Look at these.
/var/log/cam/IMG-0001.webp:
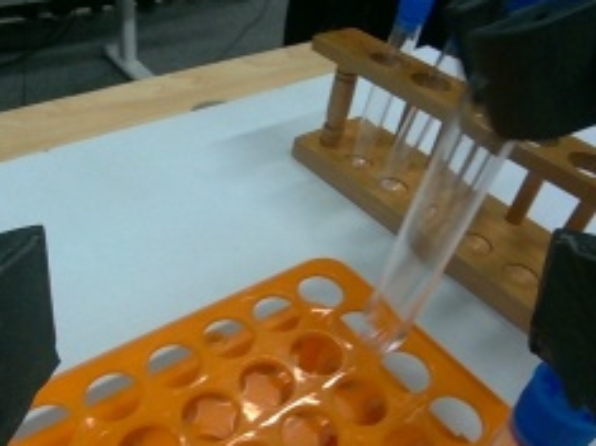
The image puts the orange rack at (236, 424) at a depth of 6.7 inches.
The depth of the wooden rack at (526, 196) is 12.7 inches.
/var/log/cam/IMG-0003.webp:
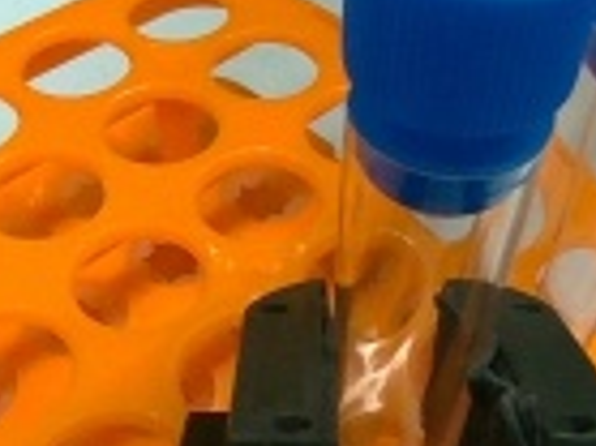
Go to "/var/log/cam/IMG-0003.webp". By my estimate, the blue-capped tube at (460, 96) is 2.0 inches from the camera.
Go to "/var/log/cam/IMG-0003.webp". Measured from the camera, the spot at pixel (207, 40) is 6.6 inches away.
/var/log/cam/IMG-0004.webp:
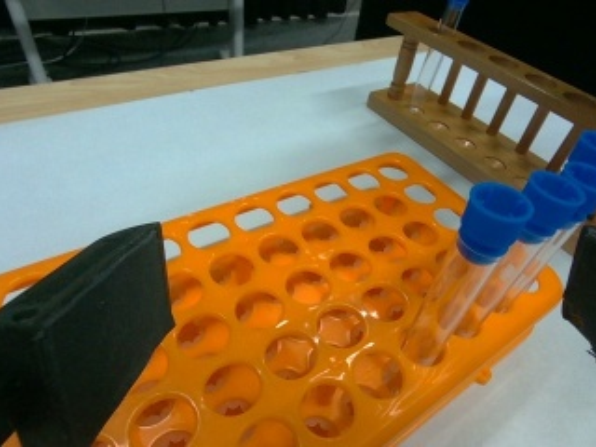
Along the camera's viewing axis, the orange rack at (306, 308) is 6.2 inches out.
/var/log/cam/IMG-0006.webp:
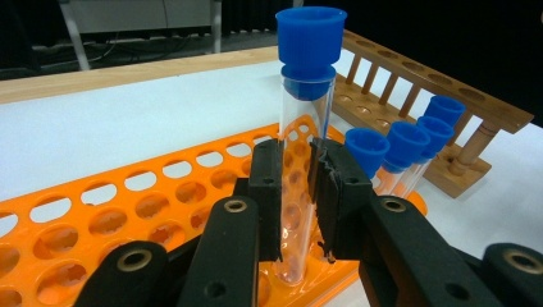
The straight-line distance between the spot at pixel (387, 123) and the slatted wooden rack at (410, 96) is 1.6 inches.
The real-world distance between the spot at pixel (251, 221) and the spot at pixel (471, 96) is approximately 10.0 inches.
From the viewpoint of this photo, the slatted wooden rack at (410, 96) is 12.5 inches away.
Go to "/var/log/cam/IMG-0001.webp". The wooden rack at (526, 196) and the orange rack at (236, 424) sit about 8.9 inches from each other.
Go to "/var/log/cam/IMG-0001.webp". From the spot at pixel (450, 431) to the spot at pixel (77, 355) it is 6.1 inches.
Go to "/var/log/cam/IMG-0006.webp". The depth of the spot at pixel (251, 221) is 2.5 inches.
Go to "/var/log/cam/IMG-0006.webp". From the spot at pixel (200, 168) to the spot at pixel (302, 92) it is 5.1 inches.
